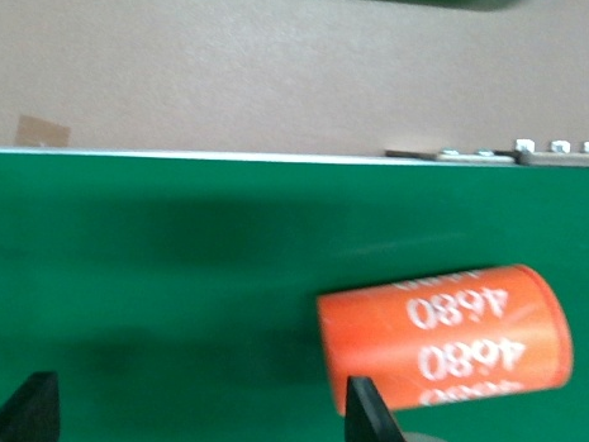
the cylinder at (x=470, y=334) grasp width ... 4.7 centimetres
